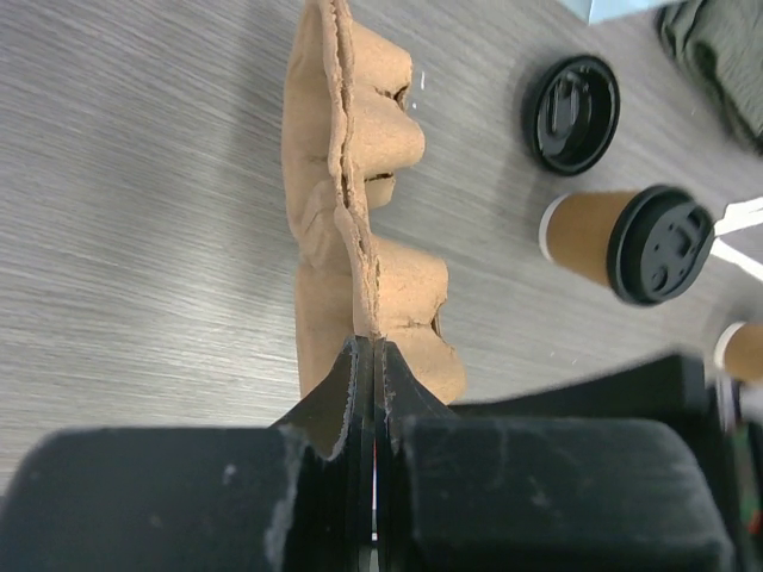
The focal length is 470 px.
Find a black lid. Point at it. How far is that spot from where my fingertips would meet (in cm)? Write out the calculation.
Where the fingertips would meet: pixel (372, 346), depth ≈ 14.9 cm
Black lid: pixel (570, 110), depth ≈ 36.8 cm
Ahead = object depth − fingertip depth = 36.8 − 14.9 = 21.9 cm
Right of the fingertips ≈ 15.2 cm
Down from the fingertips ≈ -15.9 cm
Total distance = √(ahead² + right² + down²) = √(21.9² + 15.2² + (-15.9)²) = 31.0 cm
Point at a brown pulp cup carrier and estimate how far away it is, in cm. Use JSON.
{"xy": [364, 285], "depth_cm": 15.6}
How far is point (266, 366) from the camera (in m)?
0.327
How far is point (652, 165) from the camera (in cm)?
43.7
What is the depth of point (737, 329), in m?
0.559
